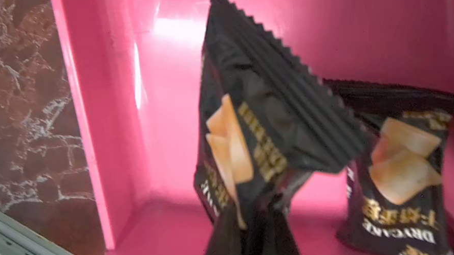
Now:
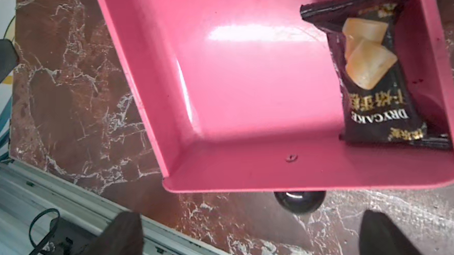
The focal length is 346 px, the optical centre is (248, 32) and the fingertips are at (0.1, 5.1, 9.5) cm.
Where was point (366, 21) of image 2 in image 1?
[414, 129]
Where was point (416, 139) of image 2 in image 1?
out of view
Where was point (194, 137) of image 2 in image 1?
[151, 194]
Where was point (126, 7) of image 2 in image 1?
[90, 29]
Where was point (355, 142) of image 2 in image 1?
[357, 247]
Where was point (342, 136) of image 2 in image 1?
[340, 235]
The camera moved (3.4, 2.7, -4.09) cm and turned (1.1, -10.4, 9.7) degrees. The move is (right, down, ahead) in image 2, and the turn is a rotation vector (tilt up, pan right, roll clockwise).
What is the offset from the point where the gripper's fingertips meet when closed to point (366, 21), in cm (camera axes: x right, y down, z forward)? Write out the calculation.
In image 1: (414, 129)
Lens distortion: small
Without the rotation = (414, 129) rotated by (-1.1, 10.4, -9.7) degrees = (518, 109)
Disparity in x = 518 - 366 = 152 px
Pixels from centre = 518 - 248 = 270 px
Depth = (focal length * move right - pixels from centre * move ahead) / disparity = (346 * 3.4 - 270 * (-4.09)) / 152 = (1176.4 - (-1104.3)) / 152 = 2280.7 / 152 = 15.0 cm
Right of the camera = (x - centre x) * depth / focal length = (366 - 248) * 15.0 / 346 = 5.1 cm
Down from the camera = (y - centre y) * depth / focal length = (21 - 32) * 15.0 / 346 = -0.5 cm
From the fingertips = (right, down, depth) - fingertips = (5.1, -0.5, 15.0) - (0.1, 5.1, 9.5) = (5.0, -5.6, 5.5) cm
Would closing now pinch that exact spot? no
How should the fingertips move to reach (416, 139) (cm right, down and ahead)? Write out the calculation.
In image 1: out of view, so can't triangulate
Depth: about 15.9 cm
Right of the camera: about 7.8 cm
Down from the camera: about 4.6 cm
From the fingertips = (right, down, depth) - fingertips = (7.8, 4.6, 15.9) - (0.1, 5.1, 9.5) = (7.7, -0.5, 6.4) cm
Would closing now pinch that exact spot? no
